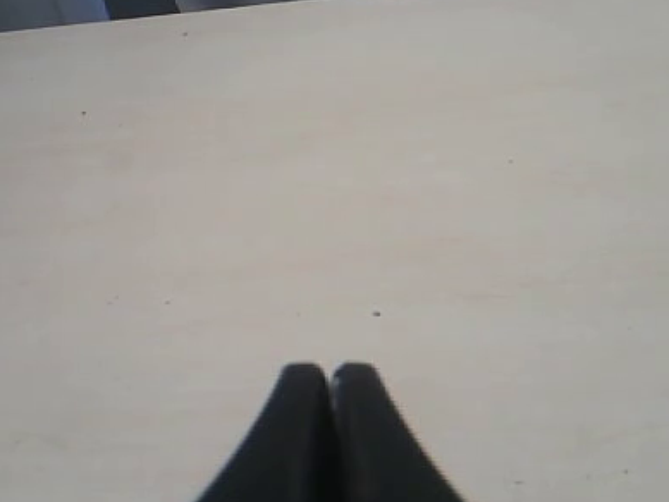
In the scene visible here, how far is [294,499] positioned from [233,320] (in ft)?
0.992

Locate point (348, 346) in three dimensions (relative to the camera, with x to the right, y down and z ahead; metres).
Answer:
(0.006, 0.040, 0.361)

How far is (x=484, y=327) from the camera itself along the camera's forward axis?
1.175ft

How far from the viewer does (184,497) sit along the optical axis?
314mm

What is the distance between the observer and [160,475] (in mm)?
323

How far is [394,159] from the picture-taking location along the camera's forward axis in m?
0.467

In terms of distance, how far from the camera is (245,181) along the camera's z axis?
468 millimetres

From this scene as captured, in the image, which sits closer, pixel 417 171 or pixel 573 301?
pixel 573 301

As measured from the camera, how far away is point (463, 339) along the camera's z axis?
35.5cm

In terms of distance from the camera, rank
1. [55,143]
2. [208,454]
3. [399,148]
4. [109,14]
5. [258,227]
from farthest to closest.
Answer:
[109,14] → [55,143] → [399,148] → [258,227] → [208,454]

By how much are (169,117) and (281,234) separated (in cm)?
15.8

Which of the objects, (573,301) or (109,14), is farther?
(109,14)

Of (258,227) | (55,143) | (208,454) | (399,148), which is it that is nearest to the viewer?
(208,454)

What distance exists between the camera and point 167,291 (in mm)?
404

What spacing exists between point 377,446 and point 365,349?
265 mm

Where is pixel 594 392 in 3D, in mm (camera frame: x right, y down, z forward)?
(98, 53, 326)

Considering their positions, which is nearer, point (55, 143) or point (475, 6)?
point (55, 143)

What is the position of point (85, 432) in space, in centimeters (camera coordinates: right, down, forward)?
(-10.0, 7.2, 34.4)

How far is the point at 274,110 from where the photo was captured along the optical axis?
52.9 centimetres

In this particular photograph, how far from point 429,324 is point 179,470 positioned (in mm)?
118

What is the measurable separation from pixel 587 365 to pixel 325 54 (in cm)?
32.5

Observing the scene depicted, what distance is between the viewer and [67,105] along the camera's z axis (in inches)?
22.56

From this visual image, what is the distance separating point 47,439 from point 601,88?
13.98 inches
